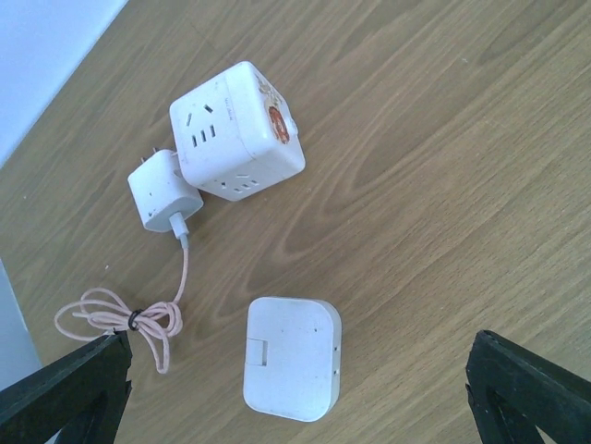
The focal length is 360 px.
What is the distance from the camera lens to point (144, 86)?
309 mm

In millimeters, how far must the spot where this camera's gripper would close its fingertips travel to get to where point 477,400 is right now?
46

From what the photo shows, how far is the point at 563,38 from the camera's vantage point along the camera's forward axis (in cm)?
18.7

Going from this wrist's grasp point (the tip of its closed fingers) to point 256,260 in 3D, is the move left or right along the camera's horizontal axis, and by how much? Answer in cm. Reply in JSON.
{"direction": "left", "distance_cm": 2.6}

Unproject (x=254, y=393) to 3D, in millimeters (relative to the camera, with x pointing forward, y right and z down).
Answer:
(207, -23, 96)

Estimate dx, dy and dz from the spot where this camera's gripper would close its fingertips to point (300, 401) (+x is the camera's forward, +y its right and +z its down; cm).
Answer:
(10.0, 0.3, 6.1)

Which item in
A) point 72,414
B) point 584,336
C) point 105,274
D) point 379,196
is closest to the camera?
point 72,414

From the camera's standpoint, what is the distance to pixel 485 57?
0.661 feet

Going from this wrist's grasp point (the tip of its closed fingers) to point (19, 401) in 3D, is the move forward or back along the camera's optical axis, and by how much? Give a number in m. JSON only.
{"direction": "back", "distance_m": 0.035}

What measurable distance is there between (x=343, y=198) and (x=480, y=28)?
4.88 inches

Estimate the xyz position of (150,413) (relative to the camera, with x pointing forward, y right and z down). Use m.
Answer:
(0.254, -0.102, 0.133)

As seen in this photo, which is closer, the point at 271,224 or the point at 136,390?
the point at 271,224

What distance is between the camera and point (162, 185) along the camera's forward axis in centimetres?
24.6

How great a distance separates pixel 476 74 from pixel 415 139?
0.158ft

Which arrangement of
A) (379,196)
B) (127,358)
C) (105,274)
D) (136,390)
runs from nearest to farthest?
(127,358) → (379,196) → (136,390) → (105,274)

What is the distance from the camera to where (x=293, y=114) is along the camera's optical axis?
245 mm

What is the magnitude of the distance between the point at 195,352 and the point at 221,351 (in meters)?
0.02

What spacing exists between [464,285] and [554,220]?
5.3 cm

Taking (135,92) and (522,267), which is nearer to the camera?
(522,267)

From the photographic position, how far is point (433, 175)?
0.20 metres

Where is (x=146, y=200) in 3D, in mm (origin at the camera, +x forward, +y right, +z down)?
(250, -102, -18)

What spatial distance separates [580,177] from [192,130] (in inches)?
7.92

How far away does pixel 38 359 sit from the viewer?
31.2cm

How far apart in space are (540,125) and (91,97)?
35.7 cm

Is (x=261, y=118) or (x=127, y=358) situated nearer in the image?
(x=127, y=358)

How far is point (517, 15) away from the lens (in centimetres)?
19.8

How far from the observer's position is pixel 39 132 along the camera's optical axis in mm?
360
